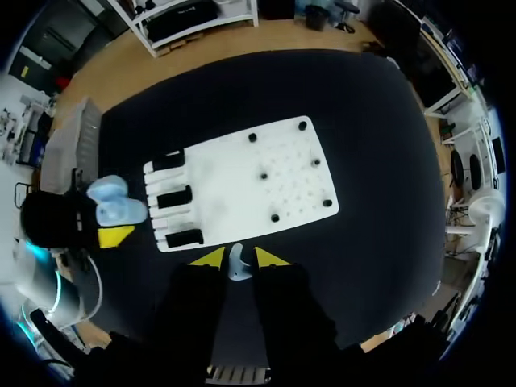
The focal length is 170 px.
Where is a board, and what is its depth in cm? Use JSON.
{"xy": [243, 185], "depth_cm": 24.9}
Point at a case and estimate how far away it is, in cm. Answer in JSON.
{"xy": [114, 205], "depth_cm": 11.2}
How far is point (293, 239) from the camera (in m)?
0.239
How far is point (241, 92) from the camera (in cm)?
27.0
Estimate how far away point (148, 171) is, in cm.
26.8
